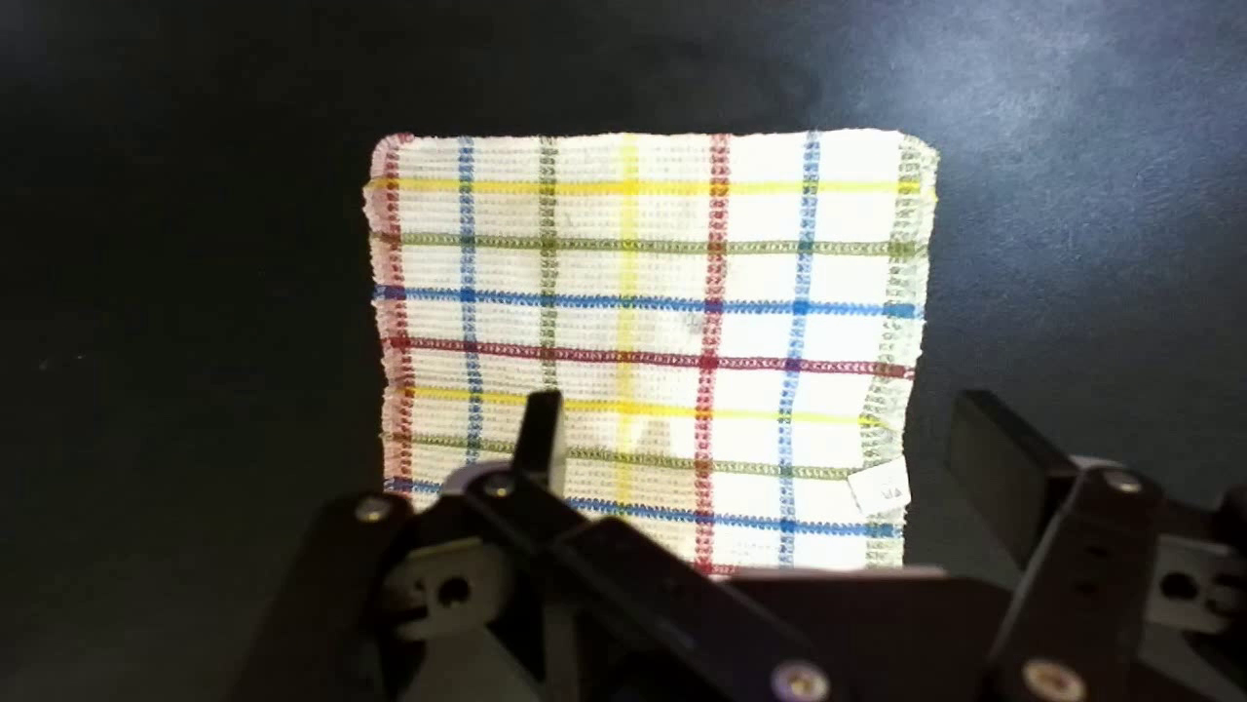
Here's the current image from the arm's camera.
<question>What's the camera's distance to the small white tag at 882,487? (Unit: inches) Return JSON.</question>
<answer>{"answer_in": 14.2}</answer>
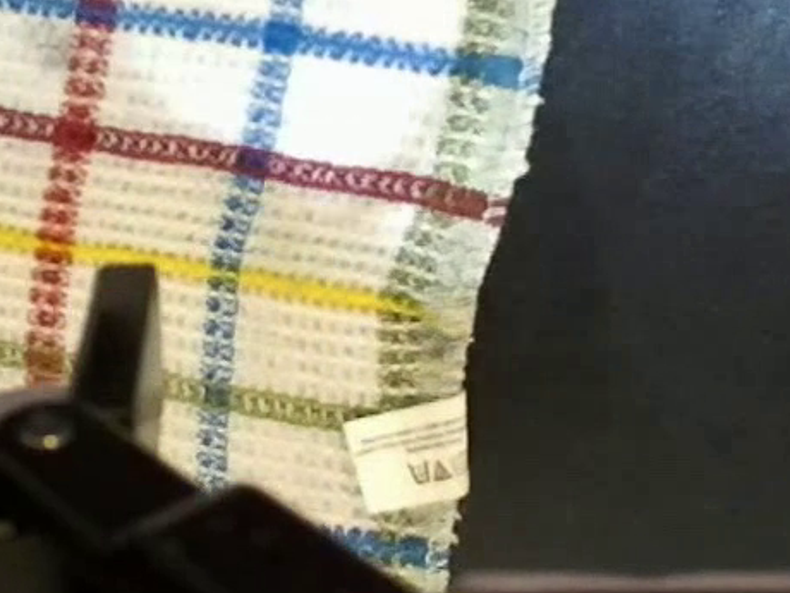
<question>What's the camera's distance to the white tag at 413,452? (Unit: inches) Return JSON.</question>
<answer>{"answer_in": 11.3}</answer>
